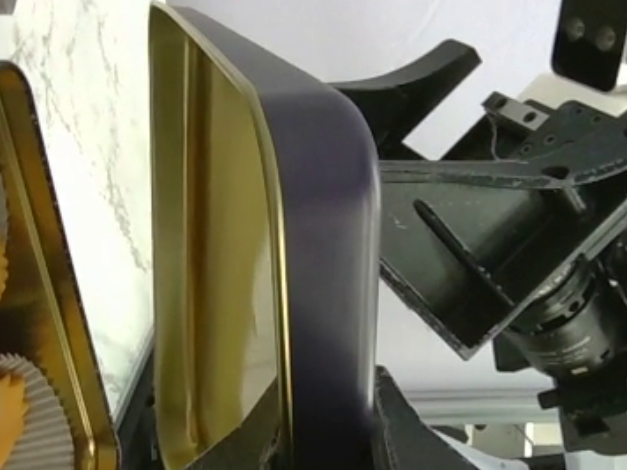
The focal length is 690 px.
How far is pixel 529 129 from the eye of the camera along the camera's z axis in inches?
10.91

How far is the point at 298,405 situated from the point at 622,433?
30.1cm

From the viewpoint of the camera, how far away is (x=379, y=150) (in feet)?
1.009

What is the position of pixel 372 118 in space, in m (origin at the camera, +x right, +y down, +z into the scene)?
(0.025, -0.049, 0.300)

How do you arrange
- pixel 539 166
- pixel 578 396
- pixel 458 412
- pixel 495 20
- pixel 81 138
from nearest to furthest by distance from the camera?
1. pixel 539 166
2. pixel 578 396
3. pixel 81 138
4. pixel 495 20
5. pixel 458 412

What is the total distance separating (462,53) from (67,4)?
0.222 m

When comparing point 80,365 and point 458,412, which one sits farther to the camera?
point 458,412

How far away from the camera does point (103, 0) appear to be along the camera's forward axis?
0.444 m

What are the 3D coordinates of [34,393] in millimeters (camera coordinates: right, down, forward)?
(-110, 63, 270)

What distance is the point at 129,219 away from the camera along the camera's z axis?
47.3 centimetres

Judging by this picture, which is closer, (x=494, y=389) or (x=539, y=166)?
(x=539, y=166)

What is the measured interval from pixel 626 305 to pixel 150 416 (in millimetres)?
304

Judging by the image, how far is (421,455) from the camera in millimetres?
91

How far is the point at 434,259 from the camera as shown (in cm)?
21.9

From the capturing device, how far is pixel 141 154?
50.1 cm

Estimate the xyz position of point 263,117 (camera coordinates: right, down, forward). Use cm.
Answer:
(-0.7, -1.6, 9.5)

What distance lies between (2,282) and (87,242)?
0.546ft

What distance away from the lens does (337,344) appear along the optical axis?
9.4 cm

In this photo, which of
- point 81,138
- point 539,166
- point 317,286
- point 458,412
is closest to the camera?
point 317,286

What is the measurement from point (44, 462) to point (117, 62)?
279 millimetres

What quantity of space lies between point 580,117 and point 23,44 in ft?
0.835

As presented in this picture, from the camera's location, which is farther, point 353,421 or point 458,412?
point 458,412

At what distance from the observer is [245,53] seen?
130mm
